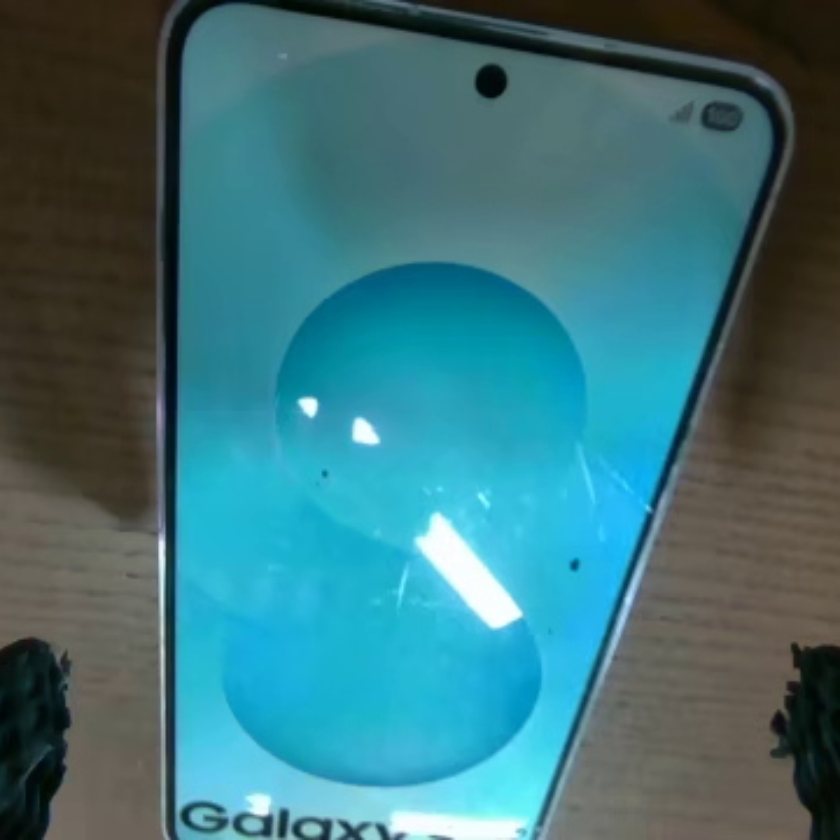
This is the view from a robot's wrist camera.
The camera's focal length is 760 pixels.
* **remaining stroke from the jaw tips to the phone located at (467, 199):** 1.9cm
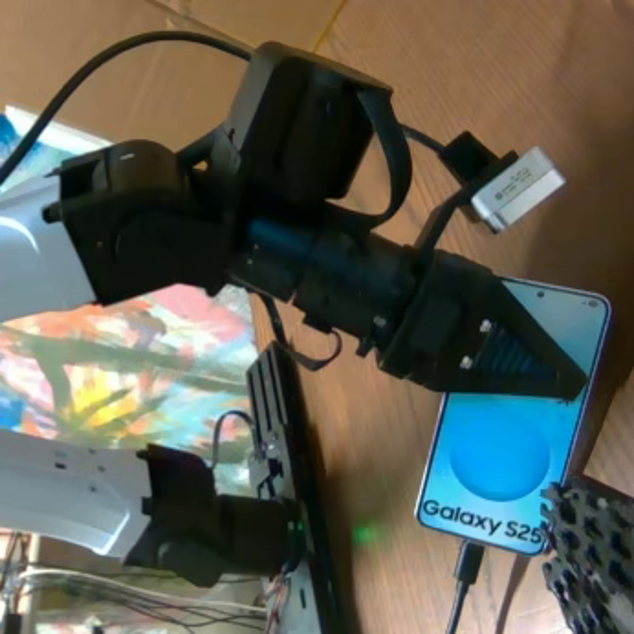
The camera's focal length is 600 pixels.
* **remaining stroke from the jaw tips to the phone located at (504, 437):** 19.1cm
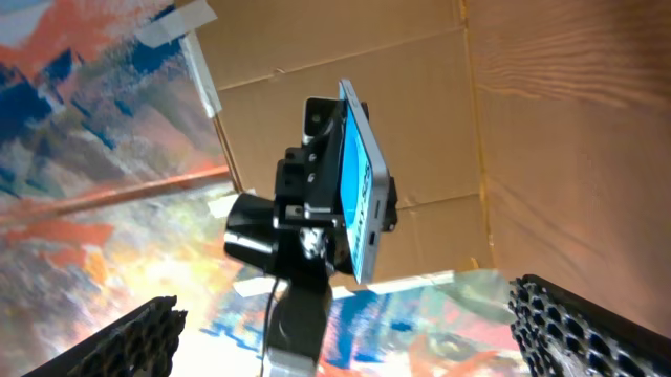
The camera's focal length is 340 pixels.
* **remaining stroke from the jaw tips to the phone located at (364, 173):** 7.7cm
